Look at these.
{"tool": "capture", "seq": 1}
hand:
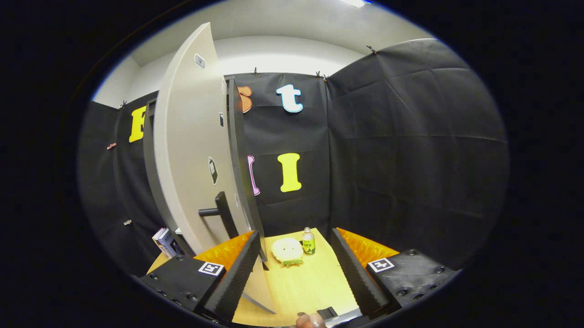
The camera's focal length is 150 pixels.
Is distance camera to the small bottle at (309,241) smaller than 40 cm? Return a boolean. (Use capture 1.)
false

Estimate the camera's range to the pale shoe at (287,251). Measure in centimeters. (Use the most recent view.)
~66.1 cm

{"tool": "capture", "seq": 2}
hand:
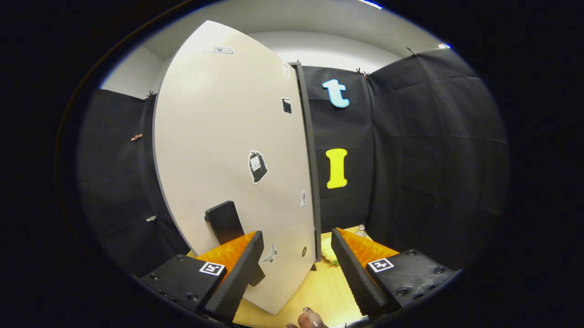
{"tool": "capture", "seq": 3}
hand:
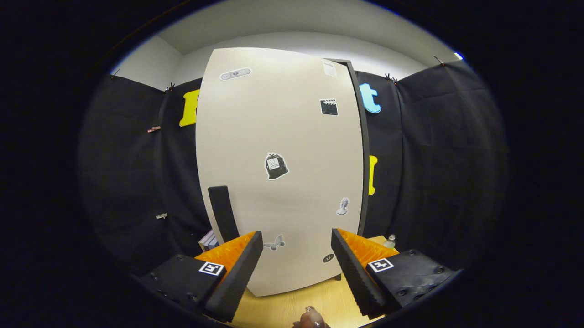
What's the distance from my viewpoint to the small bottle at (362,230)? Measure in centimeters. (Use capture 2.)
~63.2 cm

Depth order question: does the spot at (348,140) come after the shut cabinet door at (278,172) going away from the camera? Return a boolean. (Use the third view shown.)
true

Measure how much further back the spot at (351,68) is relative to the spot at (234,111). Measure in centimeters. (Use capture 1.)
~34.2 cm

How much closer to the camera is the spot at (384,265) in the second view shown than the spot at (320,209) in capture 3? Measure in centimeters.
25.9 cm

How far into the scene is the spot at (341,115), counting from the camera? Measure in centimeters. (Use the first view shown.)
~104.5 cm

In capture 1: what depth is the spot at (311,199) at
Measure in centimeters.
~124.9 cm

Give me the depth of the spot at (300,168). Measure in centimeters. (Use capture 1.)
~117.1 cm

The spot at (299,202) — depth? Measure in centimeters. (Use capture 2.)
~36.2 cm

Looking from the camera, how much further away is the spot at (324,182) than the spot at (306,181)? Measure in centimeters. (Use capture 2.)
~68.0 cm

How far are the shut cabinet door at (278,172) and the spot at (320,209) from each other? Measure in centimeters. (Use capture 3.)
~13.6 cm

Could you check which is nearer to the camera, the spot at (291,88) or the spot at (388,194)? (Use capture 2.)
the spot at (291,88)

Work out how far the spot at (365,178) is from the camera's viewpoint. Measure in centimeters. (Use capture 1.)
~92.2 cm

